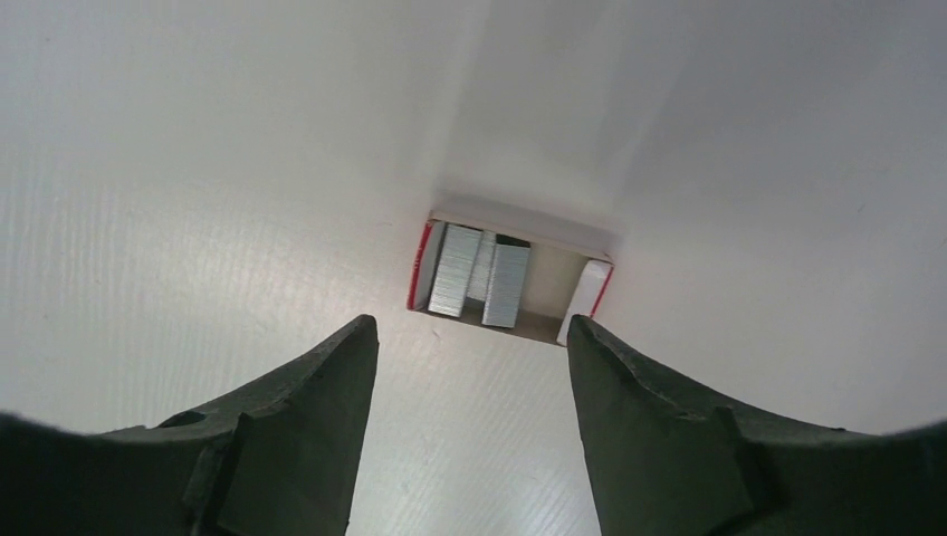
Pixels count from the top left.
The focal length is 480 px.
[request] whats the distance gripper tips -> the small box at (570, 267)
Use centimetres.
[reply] It measures 4.9 cm.
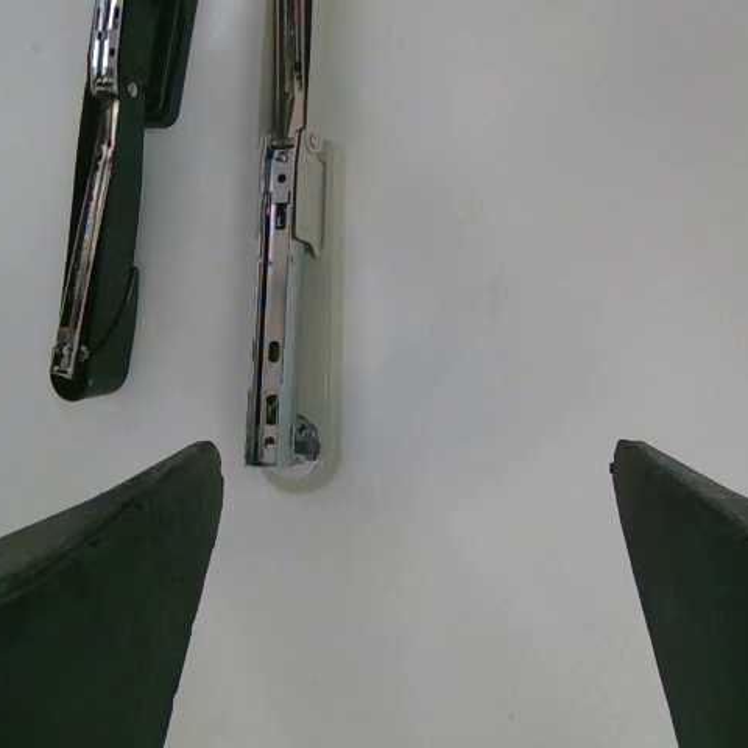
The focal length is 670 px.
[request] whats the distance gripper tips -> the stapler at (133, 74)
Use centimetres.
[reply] It measures 24.9 cm.
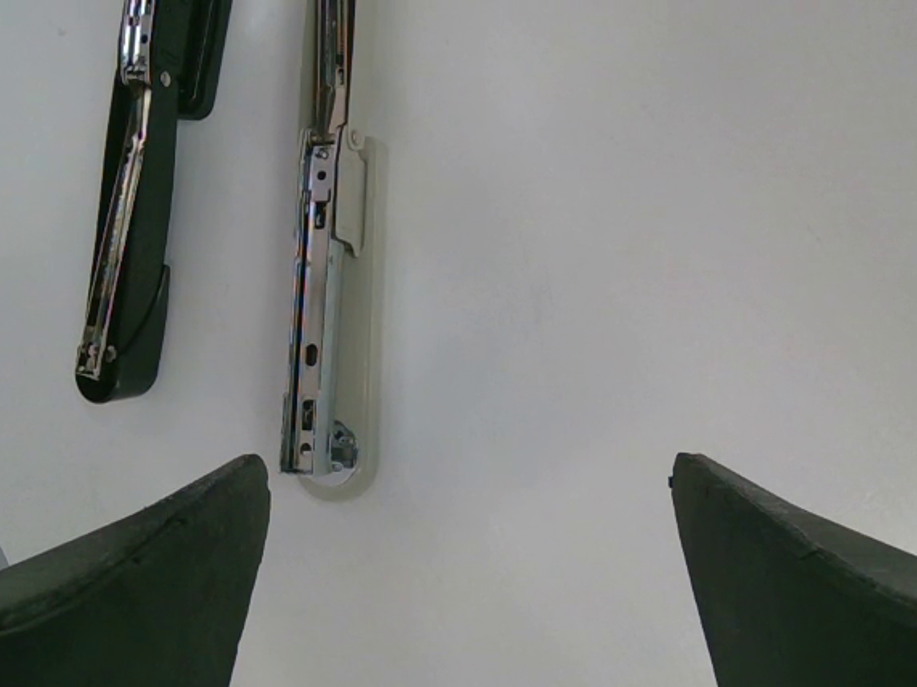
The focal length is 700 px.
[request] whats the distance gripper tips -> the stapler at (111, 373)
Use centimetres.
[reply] It measures 22.2 cm.
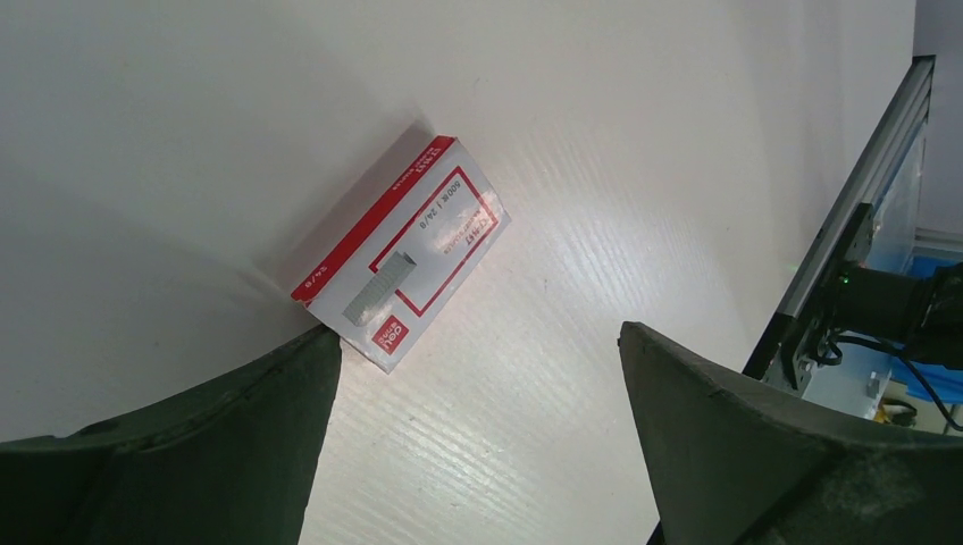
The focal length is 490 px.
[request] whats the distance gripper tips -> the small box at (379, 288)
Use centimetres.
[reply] It measures 3.3 cm.
